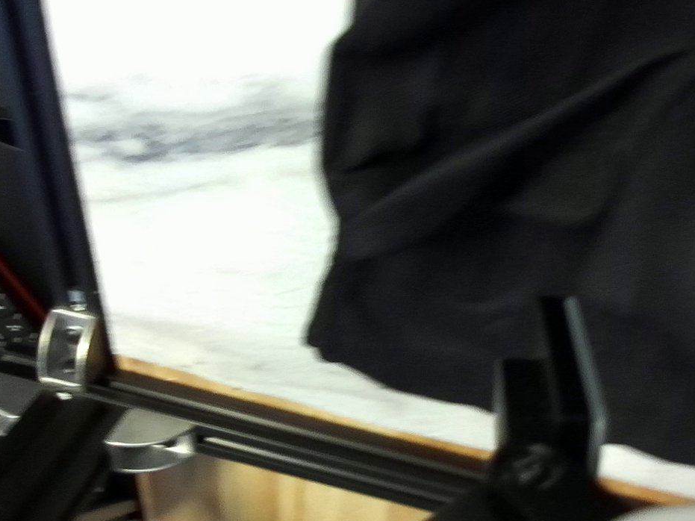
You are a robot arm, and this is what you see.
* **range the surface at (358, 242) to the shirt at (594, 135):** 8.4 centimeters
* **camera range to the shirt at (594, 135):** 21.4 centimeters
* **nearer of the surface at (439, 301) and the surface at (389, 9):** The surface at (389, 9)
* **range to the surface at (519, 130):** 21.1 centimeters
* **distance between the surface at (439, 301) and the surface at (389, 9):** 10.8 centimeters
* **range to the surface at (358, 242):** 26.0 centimeters
